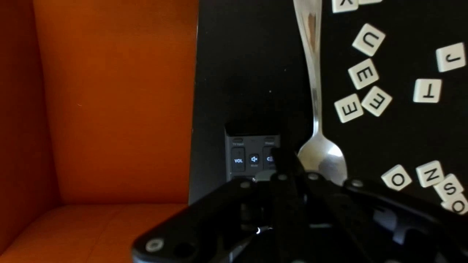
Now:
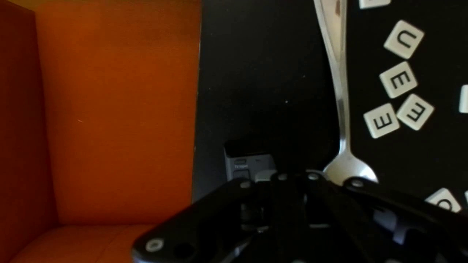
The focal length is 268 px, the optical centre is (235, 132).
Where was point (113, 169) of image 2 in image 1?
[112, 151]
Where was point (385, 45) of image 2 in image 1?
[353, 44]
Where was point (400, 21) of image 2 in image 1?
[365, 24]
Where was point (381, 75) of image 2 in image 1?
[349, 70]
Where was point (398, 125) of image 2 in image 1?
[362, 112]
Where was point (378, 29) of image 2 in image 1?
[347, 30]
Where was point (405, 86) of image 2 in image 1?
[369, 79]
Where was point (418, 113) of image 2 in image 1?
[379, 102]
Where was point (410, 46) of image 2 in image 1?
[373, 46]
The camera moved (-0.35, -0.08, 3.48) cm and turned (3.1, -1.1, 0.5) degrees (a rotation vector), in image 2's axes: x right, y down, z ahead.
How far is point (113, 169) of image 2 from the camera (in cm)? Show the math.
Same point in image 1: (112, 151)
Lens distortion: small
Without the rotation = (112, 151) rotated by (-3.1, 1.1, -0.5) degrees = (118, 166)
Shift in x = 118 - 113 = 5 px, too small to triangulate
Depth ≈ 64.5 cm
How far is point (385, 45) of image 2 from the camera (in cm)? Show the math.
Same point in image 1: (353, 44)
Lens distortion: small
Without the rotation = (353, 44) rotated by (-3.1, 1.1, -0.5) degrees = (357, 58)
Shift in x = 357 - 385 = -28 px
Pixels from centre = 357 - 235 = 122 px
Depth = (focal length × move right - pixels from centre × move ahead) / shift = (268 × (-0.35) - 122 × 3.48) / (-28) = (-93.8 - 424.56) / (-28) = -518.36 / (-28) = 18.5 cm
